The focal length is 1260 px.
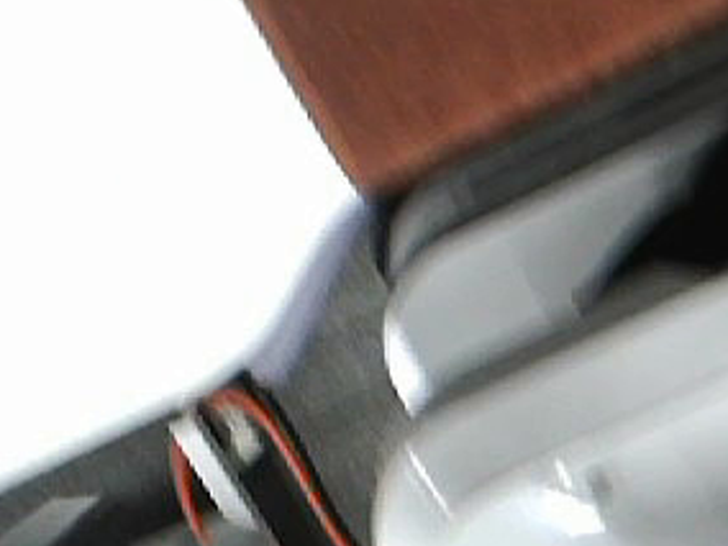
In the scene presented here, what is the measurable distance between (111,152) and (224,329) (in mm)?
45

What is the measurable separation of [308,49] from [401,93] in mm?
20

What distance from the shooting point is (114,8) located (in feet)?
0.85

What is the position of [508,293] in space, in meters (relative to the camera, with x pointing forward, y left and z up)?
(0.656, -0.075, -0.011)

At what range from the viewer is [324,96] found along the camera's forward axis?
0.855 feet

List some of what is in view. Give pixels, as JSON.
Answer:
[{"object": "red wire", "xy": [324, 513]}]

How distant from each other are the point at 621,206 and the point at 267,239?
389 millimetres

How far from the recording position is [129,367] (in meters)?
0.29

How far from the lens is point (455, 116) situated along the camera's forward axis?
26.0cm

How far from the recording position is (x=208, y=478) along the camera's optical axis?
3.504 feet

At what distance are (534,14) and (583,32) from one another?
11 millimetres

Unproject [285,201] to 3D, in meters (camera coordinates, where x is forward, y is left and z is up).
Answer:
(0.273, 0.016, 0.015)

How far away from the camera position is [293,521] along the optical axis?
1.09 m

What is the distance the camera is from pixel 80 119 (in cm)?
26.9

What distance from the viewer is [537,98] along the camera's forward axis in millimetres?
258
